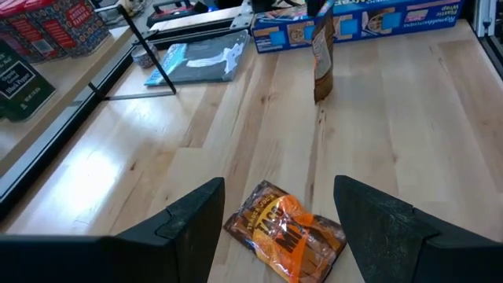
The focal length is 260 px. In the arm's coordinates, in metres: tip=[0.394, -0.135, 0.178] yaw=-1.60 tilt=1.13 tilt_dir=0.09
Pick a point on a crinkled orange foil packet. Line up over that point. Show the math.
Crinkled orange foil packet: pixel (287, 241)
Where the gripper would land: below the picture
Offset right in the picture ≈ -0.015 m
Offset up in the picture ≈ 0.045 m
Picture right, in the arm's axes = (cos(yaw), sin(yaw)) = (cos(-1.60), sin(-1.60)) = (-0.029, -1.000)
Picture up, in the arm's axes = (-sin(yaw), cos(yaw)) = (1.000, -0.029)
Move = offset right × picture right + offset up × picture up = -0.015 × (-0.029, -1.000) + 0.045 × (1.000, -0.029) = (0.045, 0.014) m
New position = tip + move = (0.394, -0.135) + (0.045, 0.014) = (0.439, -0.121) m
Length of the move = √(0.045² + 0.014²) = 0.047 m
Lined up before moving (within 0.02 m)? 0.047 ≥ 0.02, so no
